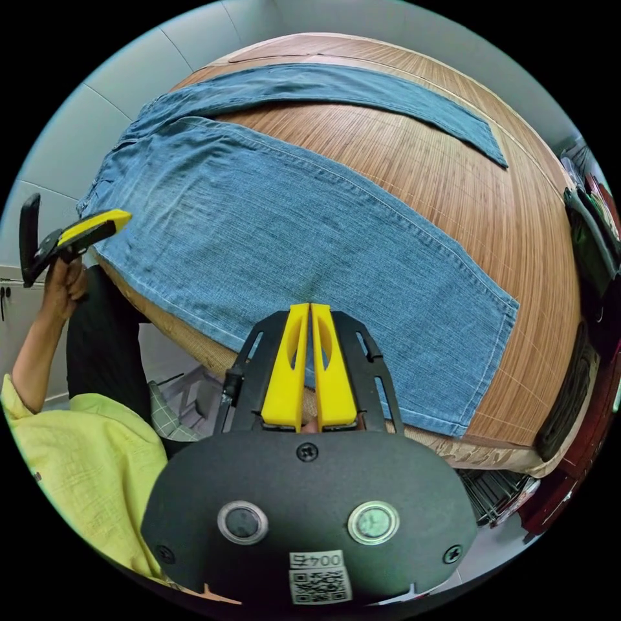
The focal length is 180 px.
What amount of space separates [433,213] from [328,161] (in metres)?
0.153

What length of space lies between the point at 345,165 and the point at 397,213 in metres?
0.094

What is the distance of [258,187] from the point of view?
196mm

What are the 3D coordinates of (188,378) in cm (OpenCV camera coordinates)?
(-46.7, 25.0, 58.7)

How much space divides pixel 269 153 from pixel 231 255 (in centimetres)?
16.2

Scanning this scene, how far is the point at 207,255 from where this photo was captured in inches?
7.90

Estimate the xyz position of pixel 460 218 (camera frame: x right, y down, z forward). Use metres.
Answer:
(0.211, -0.133, 0.178)

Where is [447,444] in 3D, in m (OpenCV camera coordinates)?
(0.210, 0.196, 0.181)

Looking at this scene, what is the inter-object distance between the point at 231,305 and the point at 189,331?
7.6 centimetres

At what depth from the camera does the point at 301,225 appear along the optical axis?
7.62 inches

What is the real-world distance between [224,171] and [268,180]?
0.265ft

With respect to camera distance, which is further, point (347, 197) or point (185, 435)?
point (185, 435)

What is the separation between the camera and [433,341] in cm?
18.6

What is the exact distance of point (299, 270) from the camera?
193 mm

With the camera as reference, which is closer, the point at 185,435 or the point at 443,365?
the point at 443,365

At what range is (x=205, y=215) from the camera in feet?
0.663

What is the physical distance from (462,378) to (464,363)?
20mm

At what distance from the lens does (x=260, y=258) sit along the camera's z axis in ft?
0.643

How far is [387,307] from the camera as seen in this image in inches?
7.43

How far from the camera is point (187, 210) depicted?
0.672 ft

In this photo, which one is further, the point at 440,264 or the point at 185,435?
the point at 185,435
